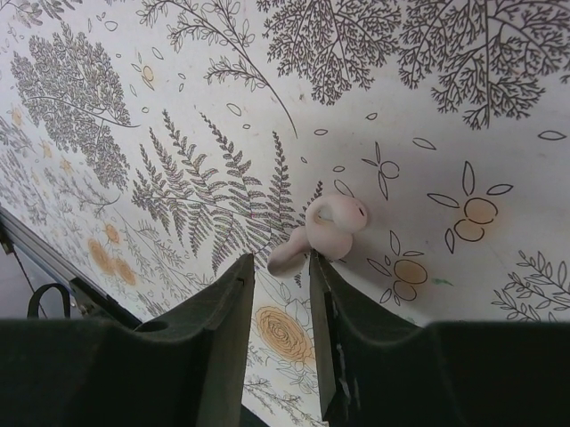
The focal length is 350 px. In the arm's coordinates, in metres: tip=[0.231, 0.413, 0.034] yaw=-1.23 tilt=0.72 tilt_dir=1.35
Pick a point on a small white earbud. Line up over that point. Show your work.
Small white earbud: at (334, 227)
Going straight down, the gripper lands at: (289, 256)
Offset right in the picture: about 0.018 m
Offset up in the picture: about 0.018 m
Picture right, in the arm's axes = (cos(yaw), sin(yaw)) = (cos(-1.23), sin(-1.23)) = (0.334, -0.942)
Picture up, in the arm's axes = (-sin(yaw), cos(yaw)) = (0.942, 0.334)
Move = offset right * picture right + offset up * picture up = 0.018 * (0.334, -0.942) + 0.018 * (0.942, 0.334) = (0.023, -0.011) m
New position = tip + move = (0.231, 0.413) + (0.023, -0.011) = (0.254, 0.402) m
Distance to move = sqrt(0.023^2 + (-0.011)^2) = 0.025 m
Lined up before the move (within 0.02 m)? 0.025 >= 0.02, so no
